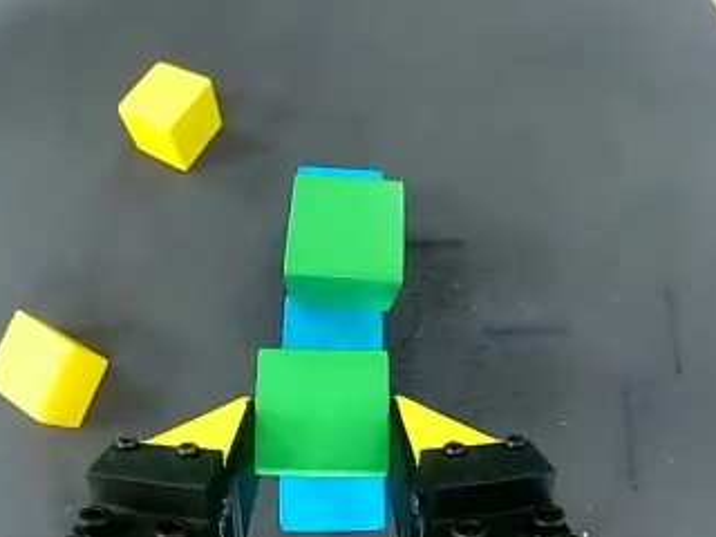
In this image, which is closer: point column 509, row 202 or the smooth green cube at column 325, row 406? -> the smooth green cube at column 325, row 406
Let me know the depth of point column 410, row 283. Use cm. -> 17.9cm
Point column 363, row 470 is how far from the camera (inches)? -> 4.0in
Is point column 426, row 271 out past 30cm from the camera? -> nope
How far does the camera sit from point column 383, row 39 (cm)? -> 22.5cm
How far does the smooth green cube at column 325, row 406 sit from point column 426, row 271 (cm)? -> 8.7cm
